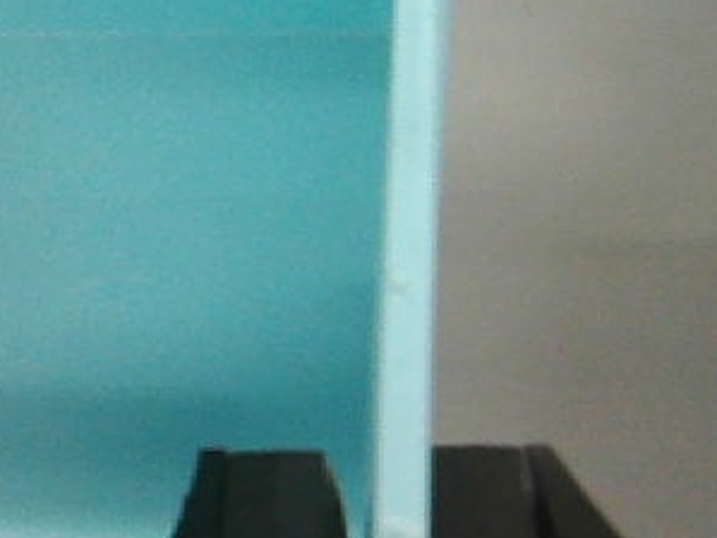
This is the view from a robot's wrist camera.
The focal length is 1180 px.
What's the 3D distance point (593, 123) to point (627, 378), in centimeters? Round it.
Approx. 41 centimeters.
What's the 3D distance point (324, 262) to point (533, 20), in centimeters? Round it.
Approx. 160 centimeters.
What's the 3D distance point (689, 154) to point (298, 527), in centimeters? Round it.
Approx. 159 centimeters.
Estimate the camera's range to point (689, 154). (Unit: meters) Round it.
Approx. 1.61 meters.
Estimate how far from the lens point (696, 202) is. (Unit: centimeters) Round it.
Approx. 156 centimeters.
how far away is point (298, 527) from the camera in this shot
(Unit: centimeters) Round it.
Approx. 10 centimeters.
